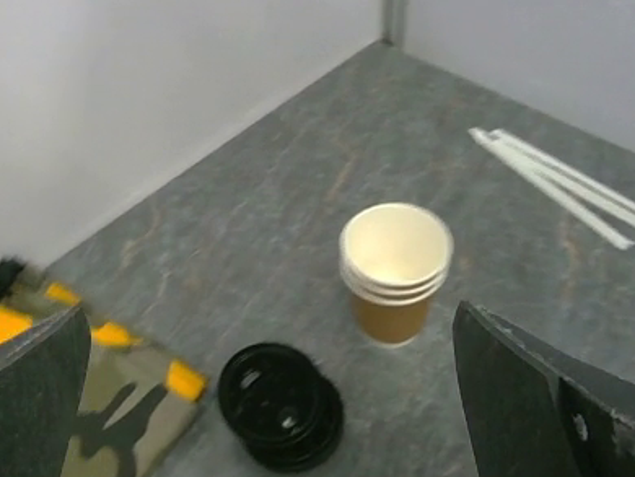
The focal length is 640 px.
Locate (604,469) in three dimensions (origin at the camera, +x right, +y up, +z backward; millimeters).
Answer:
(37, -30, -83)

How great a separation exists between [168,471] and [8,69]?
383mm

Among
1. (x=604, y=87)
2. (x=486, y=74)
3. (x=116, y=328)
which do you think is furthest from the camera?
(x=486, y=74)

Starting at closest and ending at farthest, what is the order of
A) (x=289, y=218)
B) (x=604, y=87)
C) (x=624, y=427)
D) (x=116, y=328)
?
(x=624, y=427) < (x=116, y=328) < (x=289, y=218) < (x=604, y=87)

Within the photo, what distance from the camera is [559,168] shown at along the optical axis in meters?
0.753

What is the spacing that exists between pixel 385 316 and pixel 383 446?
0.110 m

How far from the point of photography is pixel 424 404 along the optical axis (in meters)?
0.566

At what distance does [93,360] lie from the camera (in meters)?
0.549

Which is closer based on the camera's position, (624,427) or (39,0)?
(624,427)

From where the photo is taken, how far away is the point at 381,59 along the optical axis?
914 millimetres

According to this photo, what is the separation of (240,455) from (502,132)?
0.500m

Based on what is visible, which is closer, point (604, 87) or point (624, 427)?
point (624, 427)

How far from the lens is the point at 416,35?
0.942m

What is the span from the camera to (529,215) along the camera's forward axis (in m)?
0.708

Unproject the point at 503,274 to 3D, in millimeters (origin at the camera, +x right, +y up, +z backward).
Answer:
(187, -36, -656)

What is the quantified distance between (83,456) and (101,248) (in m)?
0.261

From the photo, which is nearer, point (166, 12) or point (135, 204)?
point (166, 12)

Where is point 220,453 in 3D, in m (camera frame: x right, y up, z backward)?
(-0.083, -0.184, -0.539)

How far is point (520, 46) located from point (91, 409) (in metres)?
0.674

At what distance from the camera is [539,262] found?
0.665 metres

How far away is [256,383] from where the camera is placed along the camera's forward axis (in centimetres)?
54.3

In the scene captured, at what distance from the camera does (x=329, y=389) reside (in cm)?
53.8

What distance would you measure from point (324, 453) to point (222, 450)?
0.093m
